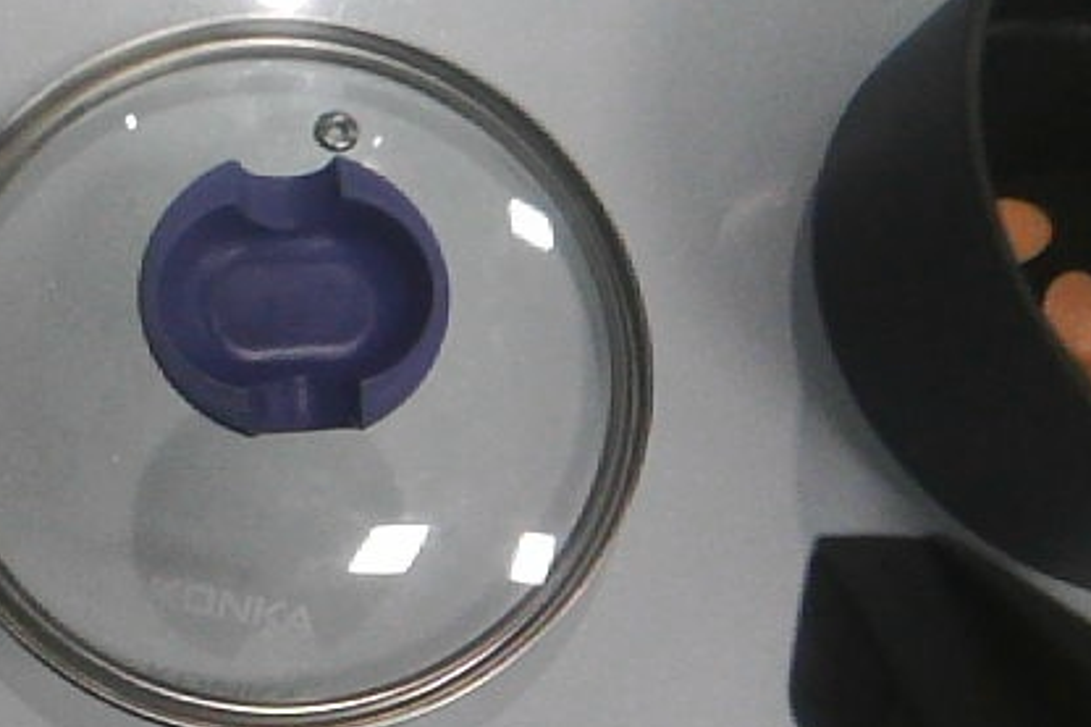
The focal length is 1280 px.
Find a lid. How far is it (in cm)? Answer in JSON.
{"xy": [276, 358], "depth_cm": 25.4}
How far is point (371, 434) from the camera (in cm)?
30.6
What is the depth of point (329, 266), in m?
0.264
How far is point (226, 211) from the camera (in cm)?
25.8
